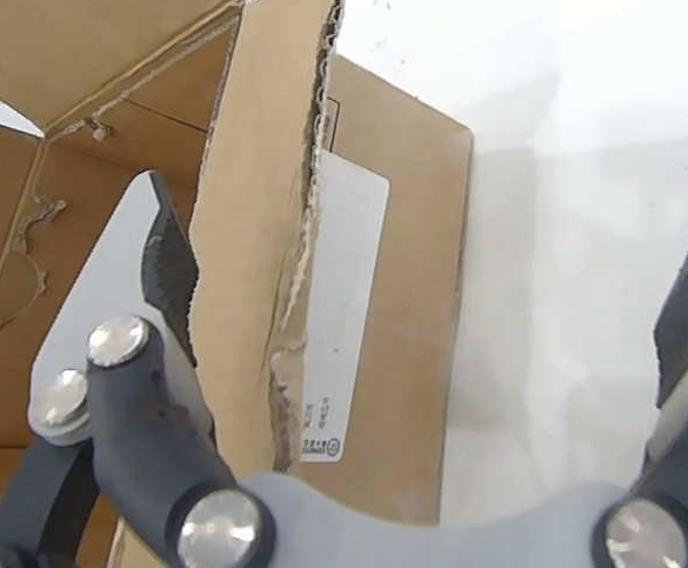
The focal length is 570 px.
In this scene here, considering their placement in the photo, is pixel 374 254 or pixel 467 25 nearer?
pixel 374 254

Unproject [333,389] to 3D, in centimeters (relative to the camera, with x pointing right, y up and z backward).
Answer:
(-0.6, -4.5, -26.3)

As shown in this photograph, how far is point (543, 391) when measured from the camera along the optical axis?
272 millimetres

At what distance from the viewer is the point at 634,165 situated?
0.25 meters

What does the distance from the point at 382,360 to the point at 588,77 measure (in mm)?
180

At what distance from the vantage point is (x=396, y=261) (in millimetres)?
288

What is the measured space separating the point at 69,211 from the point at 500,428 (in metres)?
0.38

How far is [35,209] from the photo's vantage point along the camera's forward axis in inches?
18.54

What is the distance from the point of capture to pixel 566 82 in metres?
0.28

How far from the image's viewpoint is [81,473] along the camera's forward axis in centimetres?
9.1

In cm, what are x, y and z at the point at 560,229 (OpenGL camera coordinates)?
(10.6, 2.4, -27.5)

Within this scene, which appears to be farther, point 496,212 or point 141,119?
point 141,119

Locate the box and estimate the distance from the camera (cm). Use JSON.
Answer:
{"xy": [423, 261], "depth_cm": 30.1}

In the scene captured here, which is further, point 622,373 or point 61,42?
point 61,42

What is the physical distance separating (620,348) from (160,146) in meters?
0.35

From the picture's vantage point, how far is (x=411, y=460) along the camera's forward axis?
0.977 feet

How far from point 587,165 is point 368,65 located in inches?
8.85

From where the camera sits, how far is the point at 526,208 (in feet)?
0.97
